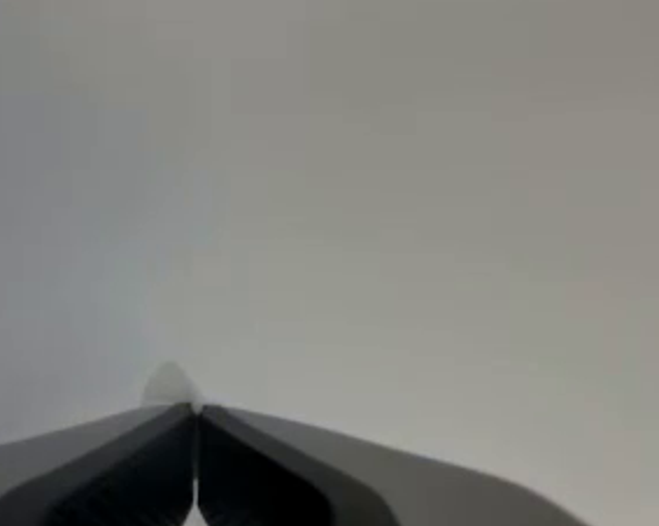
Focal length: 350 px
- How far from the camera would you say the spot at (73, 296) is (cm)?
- Maybe 44.4 cm.
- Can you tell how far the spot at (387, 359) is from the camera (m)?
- It's about 0.416 m away.
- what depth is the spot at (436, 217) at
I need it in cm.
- The depth is 40.5 cm.
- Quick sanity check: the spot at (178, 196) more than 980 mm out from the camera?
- Nope
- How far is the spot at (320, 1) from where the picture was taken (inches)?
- About 15.7 in from the camera.
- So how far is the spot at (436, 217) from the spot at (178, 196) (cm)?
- About 31.5 cm.
